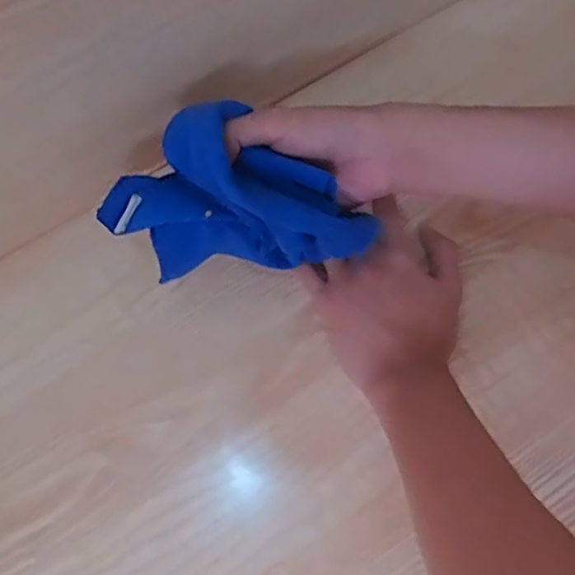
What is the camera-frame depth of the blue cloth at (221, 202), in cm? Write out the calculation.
Edge pixels: (187, 107), (357, 255)
Physical span across the view: about 13.8 cm
Span in the image = sqrt((357 - 187)^2 + (255 - 107)^2) = 225 px
Focal length: about 600 px
Distance from the camera = focal length * physical span / span in the image = 600 * 13.8 / 225 = 36.8 cm
